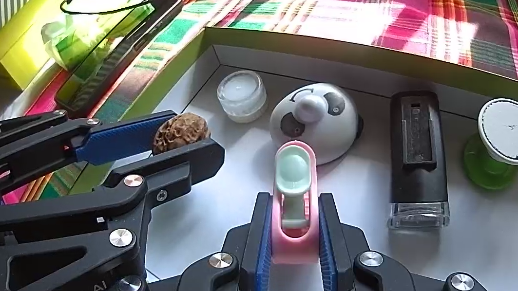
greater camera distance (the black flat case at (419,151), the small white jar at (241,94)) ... the small white jar
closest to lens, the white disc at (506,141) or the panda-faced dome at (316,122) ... the white disc
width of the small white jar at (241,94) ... 2.7 cm
